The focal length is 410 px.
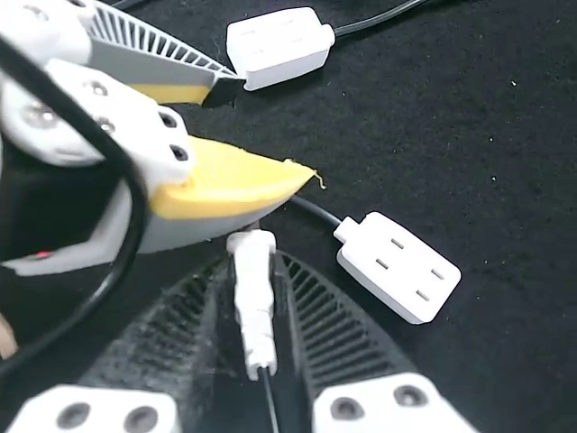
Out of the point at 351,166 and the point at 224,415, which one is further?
the point at 351,166

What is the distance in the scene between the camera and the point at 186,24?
0.748 feet

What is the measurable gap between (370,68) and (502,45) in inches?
3.25

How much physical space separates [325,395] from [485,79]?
22.1cm

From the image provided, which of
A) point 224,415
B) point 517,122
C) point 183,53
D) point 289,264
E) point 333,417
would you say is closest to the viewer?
point 333,417

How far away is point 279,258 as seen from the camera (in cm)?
12.3

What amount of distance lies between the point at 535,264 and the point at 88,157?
0.698 ft

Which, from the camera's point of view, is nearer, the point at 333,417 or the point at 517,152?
the point at 333,417

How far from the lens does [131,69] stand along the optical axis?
0.13m

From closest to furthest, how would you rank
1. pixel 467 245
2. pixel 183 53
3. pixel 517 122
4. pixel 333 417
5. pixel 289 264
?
1. pixel 333 417
2. pixel 289 264
3. pixel 183 53
4. pixel 467 245
5. pixel 517 122

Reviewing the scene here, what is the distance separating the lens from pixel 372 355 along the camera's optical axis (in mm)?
87

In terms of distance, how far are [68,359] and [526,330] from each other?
0.21 m

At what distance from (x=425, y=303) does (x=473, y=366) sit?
0.144 ft

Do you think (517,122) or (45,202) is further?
(517,122)

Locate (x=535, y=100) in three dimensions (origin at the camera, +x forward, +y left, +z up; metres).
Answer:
(0.234, -0.144, 0.063)

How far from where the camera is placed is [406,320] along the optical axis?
0.620 ft

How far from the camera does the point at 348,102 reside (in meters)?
0.22

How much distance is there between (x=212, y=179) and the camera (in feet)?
0.32

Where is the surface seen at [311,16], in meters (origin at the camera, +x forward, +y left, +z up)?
(0.214, -0.015, 0.101)

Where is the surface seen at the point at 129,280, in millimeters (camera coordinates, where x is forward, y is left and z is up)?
(190, 71, -32)

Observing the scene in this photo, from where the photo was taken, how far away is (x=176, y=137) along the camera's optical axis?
8.9 centimetres

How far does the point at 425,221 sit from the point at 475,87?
8.6cm

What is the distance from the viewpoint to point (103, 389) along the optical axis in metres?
0.08
